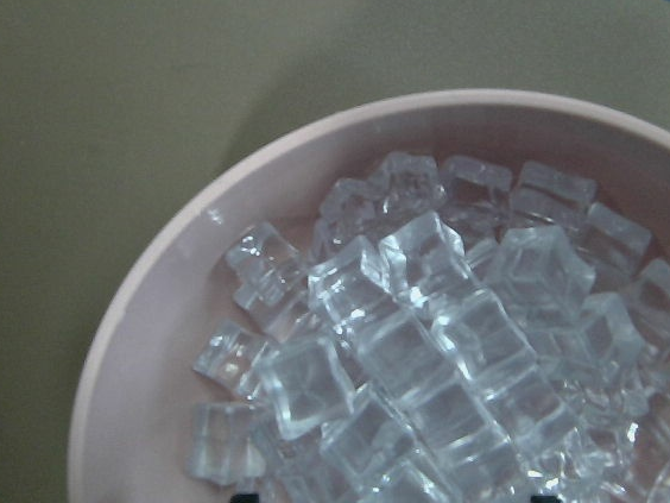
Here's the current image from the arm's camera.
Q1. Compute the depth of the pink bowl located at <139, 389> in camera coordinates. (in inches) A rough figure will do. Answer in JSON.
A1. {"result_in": 6}

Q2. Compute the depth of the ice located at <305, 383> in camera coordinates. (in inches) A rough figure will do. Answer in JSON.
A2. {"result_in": 7}

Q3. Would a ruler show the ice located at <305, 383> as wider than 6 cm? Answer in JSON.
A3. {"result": false}

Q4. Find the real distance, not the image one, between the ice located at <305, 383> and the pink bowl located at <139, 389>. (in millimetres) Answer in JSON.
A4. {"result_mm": 49}

